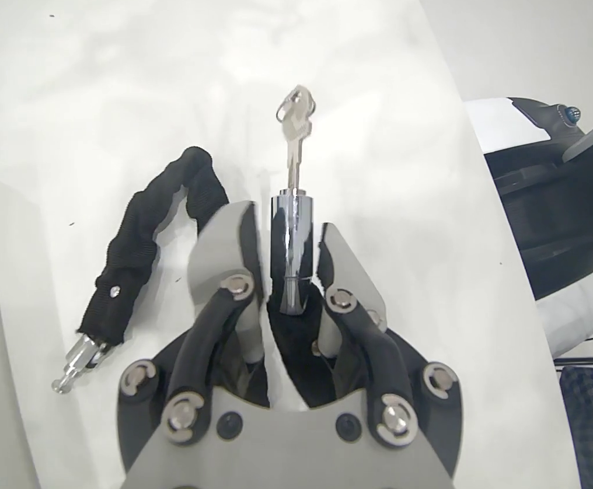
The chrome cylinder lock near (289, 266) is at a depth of four inches.
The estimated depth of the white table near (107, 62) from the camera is eight inches.
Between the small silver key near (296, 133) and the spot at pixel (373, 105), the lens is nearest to the small silver key near (296, 133).
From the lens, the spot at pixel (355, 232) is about eight inches away.
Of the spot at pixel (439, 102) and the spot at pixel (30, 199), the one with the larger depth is the spot at pixel (439, 102).
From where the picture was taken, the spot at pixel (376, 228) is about nine inches away.
